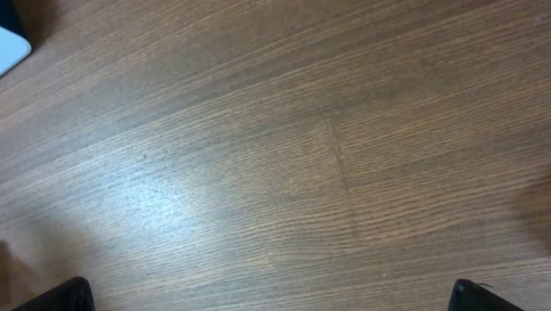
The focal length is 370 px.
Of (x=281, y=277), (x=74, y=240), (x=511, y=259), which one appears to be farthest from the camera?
(x=74, y=240)

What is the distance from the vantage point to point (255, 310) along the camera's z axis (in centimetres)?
30.3

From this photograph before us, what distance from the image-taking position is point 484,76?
25.3cm

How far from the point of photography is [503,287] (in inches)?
9.83

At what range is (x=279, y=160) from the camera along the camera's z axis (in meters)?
0.30

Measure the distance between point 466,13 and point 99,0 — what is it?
0.32m

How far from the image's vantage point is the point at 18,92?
0.38 m

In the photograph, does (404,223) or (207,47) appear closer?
(404,223)

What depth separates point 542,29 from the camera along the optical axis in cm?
24.3

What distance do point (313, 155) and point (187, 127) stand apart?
0.11 m

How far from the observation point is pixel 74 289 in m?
0.09

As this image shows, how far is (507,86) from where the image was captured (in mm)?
249

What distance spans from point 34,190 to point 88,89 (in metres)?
0.12

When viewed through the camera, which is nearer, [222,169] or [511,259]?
[511,259]

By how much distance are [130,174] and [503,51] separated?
1.031 ft

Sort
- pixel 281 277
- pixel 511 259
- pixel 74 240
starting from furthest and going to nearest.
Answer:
pixel 74 240 → pixel 281 277 → pixel 511 259

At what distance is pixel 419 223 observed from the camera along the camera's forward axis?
0.27 m

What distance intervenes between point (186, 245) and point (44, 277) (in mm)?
172

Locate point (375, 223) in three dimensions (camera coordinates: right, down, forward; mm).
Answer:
(74, 51, 275)

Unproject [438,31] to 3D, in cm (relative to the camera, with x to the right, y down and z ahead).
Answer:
(11.5, -8.7, 26.1)

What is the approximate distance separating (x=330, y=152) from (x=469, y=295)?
0.20 m

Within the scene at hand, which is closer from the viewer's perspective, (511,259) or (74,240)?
(511,259)

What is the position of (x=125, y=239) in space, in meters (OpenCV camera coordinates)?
(-0.140, 0.079, 0.342)
